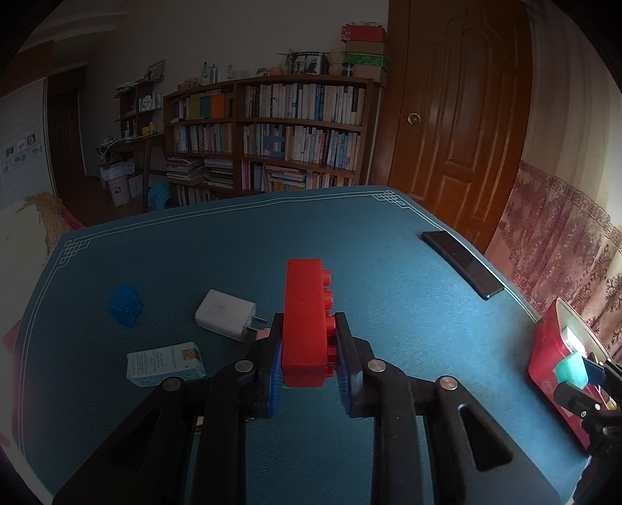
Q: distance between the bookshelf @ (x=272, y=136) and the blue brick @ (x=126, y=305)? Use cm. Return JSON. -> {"estimate_cm": 135.0}
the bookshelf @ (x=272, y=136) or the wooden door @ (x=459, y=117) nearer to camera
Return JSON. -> {"estimate": "wooden door"}
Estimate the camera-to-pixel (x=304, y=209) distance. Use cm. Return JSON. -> {"estimate_cm": 41.7}
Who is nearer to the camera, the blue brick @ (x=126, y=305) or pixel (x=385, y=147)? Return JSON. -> {"estimate": "blue brick @ (x=126, y=305)"}
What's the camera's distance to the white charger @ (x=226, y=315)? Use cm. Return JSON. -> {"estimate_cm": 20.0}
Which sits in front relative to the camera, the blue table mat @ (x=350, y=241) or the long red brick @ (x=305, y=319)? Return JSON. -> {"estimate": "long red brick"}
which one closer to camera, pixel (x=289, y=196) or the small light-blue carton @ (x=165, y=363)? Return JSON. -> {"estimate": "small light-blue carton @ (x=165, y=363)"}
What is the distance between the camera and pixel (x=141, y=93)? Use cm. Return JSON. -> {"estimate_cm": 146.7}
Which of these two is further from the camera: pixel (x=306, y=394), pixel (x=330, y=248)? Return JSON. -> {"estimate": "pixel (x=330, y=248)"}
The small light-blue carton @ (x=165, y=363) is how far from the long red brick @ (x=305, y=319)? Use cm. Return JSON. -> {"estimate_cm": 13.1}
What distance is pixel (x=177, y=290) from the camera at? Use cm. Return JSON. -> {"estimate_cm": 24.0}
